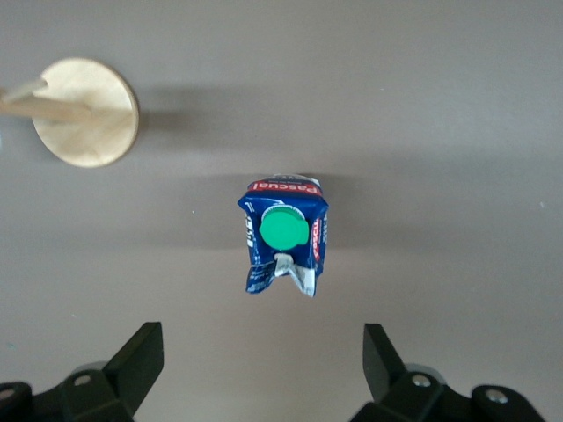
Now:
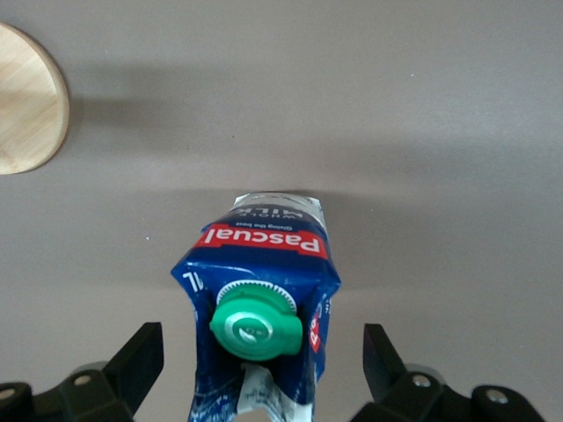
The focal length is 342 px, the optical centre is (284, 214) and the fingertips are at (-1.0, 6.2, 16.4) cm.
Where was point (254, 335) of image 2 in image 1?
[283, 232]
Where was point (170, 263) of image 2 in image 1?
[210, 230]
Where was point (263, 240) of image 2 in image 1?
[285, 187]
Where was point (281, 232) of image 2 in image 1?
[295, 184]
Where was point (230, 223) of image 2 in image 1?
[266, 181]
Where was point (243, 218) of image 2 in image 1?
[272, 179]
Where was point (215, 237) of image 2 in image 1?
[259, 186]
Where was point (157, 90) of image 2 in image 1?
[200, 104]
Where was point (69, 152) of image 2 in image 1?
[138, 150]
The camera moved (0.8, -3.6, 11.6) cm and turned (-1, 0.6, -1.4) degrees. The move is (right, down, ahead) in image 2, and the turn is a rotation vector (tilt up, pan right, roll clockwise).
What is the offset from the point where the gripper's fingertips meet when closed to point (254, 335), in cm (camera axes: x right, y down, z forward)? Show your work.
Match in image 1: (283, 232)
Lens distortion: small
With the camera's turn undone = (283, 232) rotated by (1, -0.6, 1.4) degrees = (279, 226)
Shift in y = 226 − 335 = -109 px
Pixels from centre = 226 − 214 = 12 px
Depth = (focal length × move down − pixels from centre × move ahead) / shift = (342 × (-3.6) − 12 × 11.6) / (-109) = (-1231.2 − 139.2) / (-109) = -1370.4 / (-109) = 12.6 cm
Right of the camera = (x − centre x) × depth / focal length = (254 − 284) × 12.6 / 342 = -1.1 cm
Down from the camera = (y − centre y) × depth / focal length = (335 − 214) × 12.6 / 342 = 4.5 cm
Offset = (right, down, depth) − fingertips = (-1.1, 4.5, 12.6) − (-1.0, 6.2, 16.4) = (-0.1, -1.7, -3.8) cm
Between the fingers? no
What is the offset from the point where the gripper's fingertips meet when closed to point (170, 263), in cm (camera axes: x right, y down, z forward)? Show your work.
Match in image 1: (210, 230)
Lens distortion: small
With the camera's turn undone = (210, 230) rotated by (1, -0.6, 1.4) degrees = (206, 222)
Shift in y = 222 − 263 = -41 px
Pixels from centre = 222 − 214 = 8 px
Depth = (focal length × move down − pixels from centre × move ahead) / shift = (342 × (-3.6) − 8 × 11.6) / (-41) = (-1231.2 − 92.8) / (-41) = -1324 / (-41) = 32.3 cm
Right of the camera = (x − centre x) × depth / focal length = (170 − 284) × 32.3 / 342 = -10.8 cm
Down from the camera = (y − centre y) × depth / focal length = (263 − 214) × 32.3 / 342 = 4.6 cm
Offset = (right, down, depth) − fingertips = (-10.8, 4.6, 32.3) − (-1.0, 6.2, 16.4) = (-9.8, -1.6, 15.9) cm
Between the fingers? no
